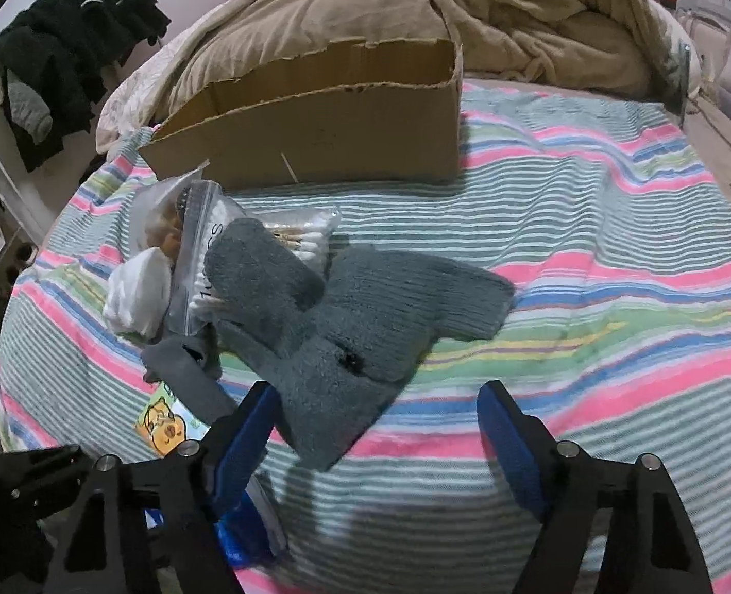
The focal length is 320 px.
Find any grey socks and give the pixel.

(341, 322)

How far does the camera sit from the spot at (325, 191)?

roughly 0.199 m

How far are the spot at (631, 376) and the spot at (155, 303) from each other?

roughly 0.239 m

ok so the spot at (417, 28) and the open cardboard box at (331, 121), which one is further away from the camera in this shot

the spot at (417, 28)

